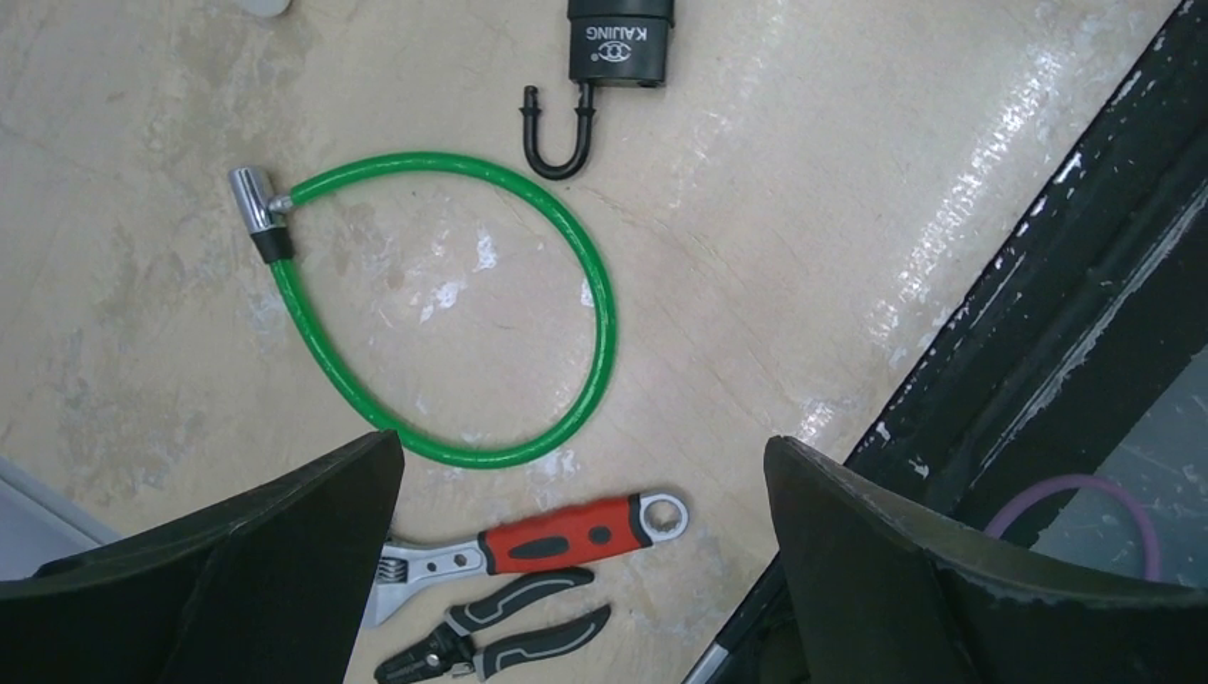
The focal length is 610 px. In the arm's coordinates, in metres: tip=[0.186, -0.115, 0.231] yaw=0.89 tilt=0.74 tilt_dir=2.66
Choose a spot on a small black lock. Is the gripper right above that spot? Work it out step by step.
Small black lock: pixel (614, 63)
Where the gripper would land: (661, 346)
Offset right in the picture ≈ -0.025 m
Offset up in the picture ≈ 0.153 m
Picture right, in the arm's axes = (cos(yaw), sin(yaw)) = (cos(0.89), sin(0.89)) = (0.629, 0.777)
Picture up, in the arm's axes = (-sin(yaw), cos(yaw)) = (-0.777, 0.629)
Move = offset right × picture right + offset up × picture up = -0.025 × (0.629, 0.777) + 0.153 × (-0.777, 0.629) = (-0.135, 0.077) m
Goal = tip + move = (0.186, -0.115) + (-0.135, 0.077) = (0.051, -0.038) m
Length of the move = √((-0.135)² + 0.077²) = 0.155 m
Lined up (within 0.02 m)? 0.155 ≥ 0.02, so no
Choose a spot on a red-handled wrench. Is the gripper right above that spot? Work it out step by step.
Red-handled wrench: pixel (606, 527)
Where the gripper would land: (661, 346)
Offset right in the picture ≈ -0.031 m
Offset up in the picture ≈ -0.110 m
Picture right, in the arm's axes = (cos(yaw), sin(yaw)) = (cos(0.89), sin(0.89)) = (0.629, 0.777)
Picture up, in the arm's axes = (-sin(yaw), cos(yaw)) = (-0.777, 0.629)
Move = offset right × picture right + offset up × picture up = -0.031 × (0.629, 0.777) + (-0.110) × (-0.777, 0.629) = (0.066, -0.093) m
Goal = tip + move = (0.186, -0.115) + (0.066, -0.093) = (0.252, -0.208) m
Length of the move = √(0.066² + (-0.093)²) = 0.114 m
Lined up (within 0.02 m)? 0.114 ≥ 0.02, so no
